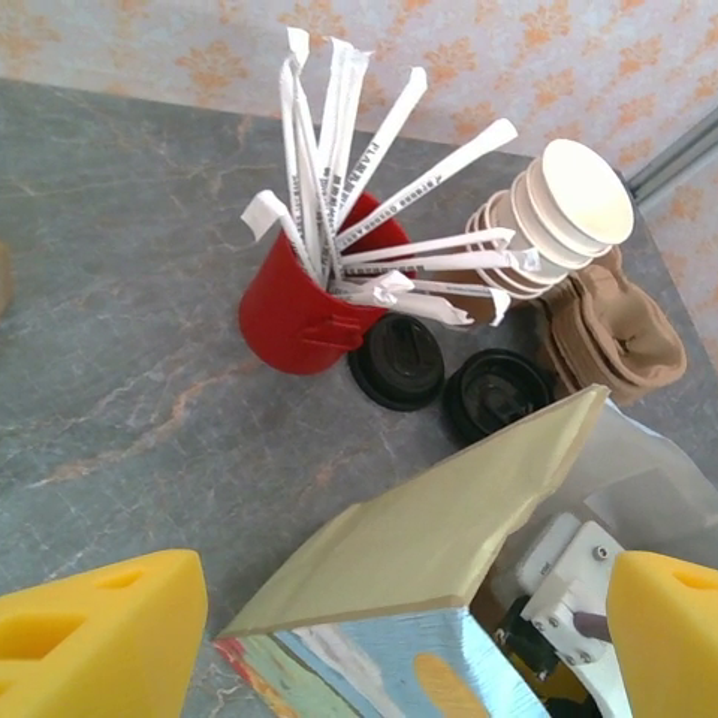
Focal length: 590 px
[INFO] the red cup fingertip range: 32 cm
